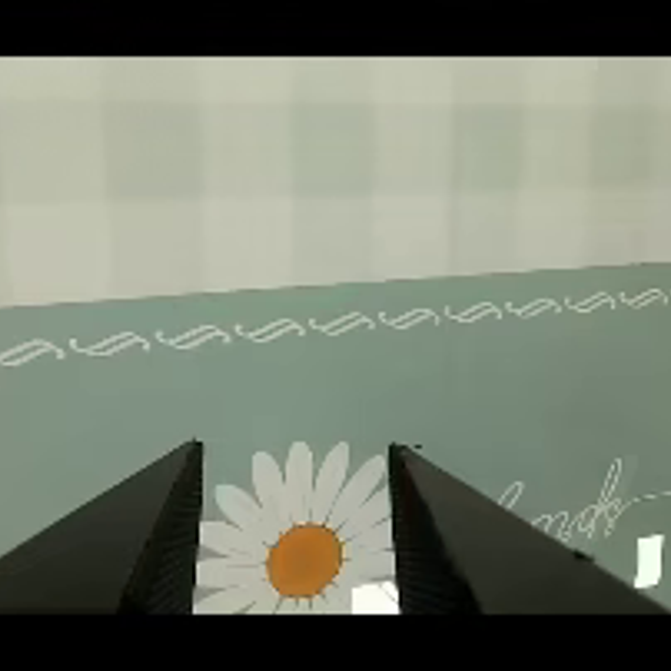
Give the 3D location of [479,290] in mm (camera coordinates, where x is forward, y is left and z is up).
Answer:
(387, -69, 22)

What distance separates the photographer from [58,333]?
12.43 inches

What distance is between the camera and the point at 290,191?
343mm

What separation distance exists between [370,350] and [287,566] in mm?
109

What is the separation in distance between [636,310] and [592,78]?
121mm

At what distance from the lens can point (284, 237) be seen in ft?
1.132

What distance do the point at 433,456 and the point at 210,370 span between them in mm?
122

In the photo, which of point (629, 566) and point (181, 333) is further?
point (629, 566)

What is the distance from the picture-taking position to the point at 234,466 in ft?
1.160

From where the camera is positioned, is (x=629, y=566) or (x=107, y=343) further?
(x=629, y=566)

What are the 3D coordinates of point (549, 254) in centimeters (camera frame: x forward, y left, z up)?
(39.8, -10.6, 4.0)

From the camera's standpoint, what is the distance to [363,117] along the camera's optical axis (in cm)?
35.0

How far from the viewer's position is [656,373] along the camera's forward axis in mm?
438

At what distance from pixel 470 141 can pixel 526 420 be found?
143 mm

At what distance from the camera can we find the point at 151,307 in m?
0.328

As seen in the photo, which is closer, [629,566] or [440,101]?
[440,101]

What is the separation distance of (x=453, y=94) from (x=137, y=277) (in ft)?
0.536

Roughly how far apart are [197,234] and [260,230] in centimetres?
2.7

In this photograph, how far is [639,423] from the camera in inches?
17.31

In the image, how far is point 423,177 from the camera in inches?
14.38

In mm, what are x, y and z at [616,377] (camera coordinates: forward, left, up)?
(428, -149, -22)
